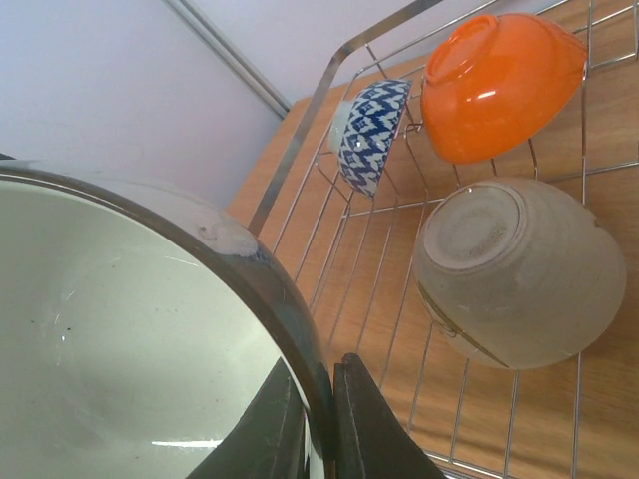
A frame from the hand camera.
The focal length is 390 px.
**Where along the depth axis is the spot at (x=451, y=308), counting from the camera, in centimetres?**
21.2 centimeters

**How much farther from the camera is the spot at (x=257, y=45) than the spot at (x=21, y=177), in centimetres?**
63.6 centimeters

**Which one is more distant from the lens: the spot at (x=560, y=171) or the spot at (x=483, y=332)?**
the spot at (x=560, y=171)

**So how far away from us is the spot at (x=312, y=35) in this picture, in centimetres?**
62.2 centimeters

